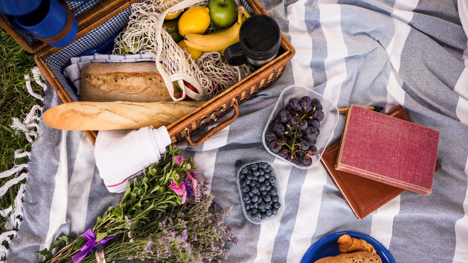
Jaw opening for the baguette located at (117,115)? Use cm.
5.2 cm
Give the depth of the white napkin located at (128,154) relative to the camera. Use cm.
70.1 cm
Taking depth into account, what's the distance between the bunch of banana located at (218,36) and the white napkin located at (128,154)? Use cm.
32.7 cm
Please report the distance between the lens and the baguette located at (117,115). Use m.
0.716 m
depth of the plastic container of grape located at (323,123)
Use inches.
34.5 in
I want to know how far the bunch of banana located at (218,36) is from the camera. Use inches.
31.9 in
